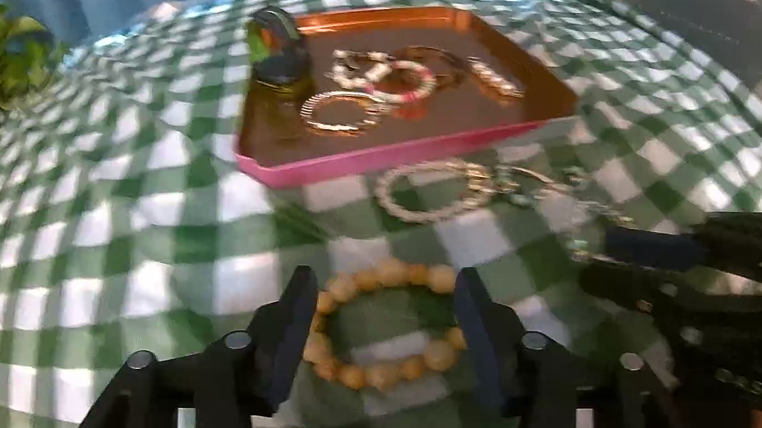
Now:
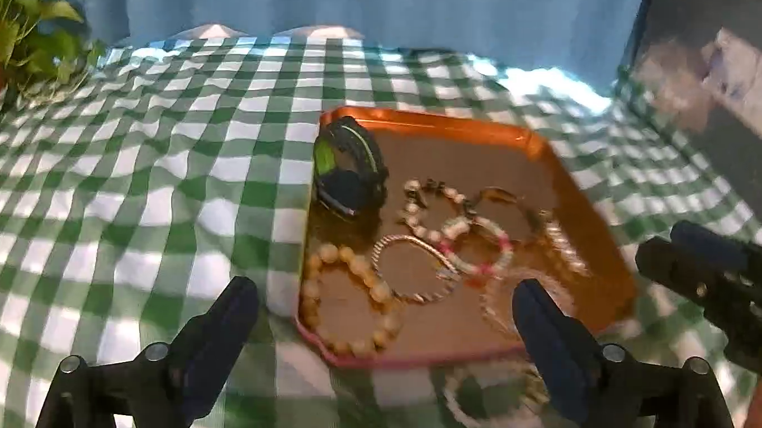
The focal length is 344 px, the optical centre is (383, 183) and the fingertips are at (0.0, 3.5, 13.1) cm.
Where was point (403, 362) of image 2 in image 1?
[333, 169]
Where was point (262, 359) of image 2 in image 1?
[205, 194]
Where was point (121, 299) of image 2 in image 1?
[95, 194]
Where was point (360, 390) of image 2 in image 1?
[295, 201]
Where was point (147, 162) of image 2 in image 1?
[116, 102]
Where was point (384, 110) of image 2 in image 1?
[315, 17]
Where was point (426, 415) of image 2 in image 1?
[359, 212]
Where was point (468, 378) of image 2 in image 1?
[401, 178]
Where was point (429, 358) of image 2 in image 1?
[357, 159]
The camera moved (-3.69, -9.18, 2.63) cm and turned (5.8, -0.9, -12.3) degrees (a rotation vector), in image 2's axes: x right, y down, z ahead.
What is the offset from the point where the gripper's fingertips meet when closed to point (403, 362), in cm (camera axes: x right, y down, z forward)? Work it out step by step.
Same point in image 1: (333, 169)
Lens distortion: too large to triangulate
Depth by eye ≈ 16.4 cm
Right of the camera ≈ 1.1 cm
Down from the camera ≈ 9.5 cm
From the fingertips = (right, down, depth) - fingertips = (1.1, 9.5, 16.4) - (0.0, 3.5, 13.1) = (1.1, 6.0, 3.3) cm
Between the fingers? no
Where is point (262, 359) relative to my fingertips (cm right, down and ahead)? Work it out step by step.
Same point in image 1: (205, 194)
Lens distortion: too large to triangulate
Depth by eye ≈ 16.1 cm
Right of the camera ≈ -6.6 cm
Down from the camera ≈ 9.6 cm
From the fingertips = (right, down, depth) - fingertips = (-6.6, 9.6, 16.1) - (0.0, 3.5, 13.1) = (-6.6, 6.1, 3.0) cm
Between the fingers? no
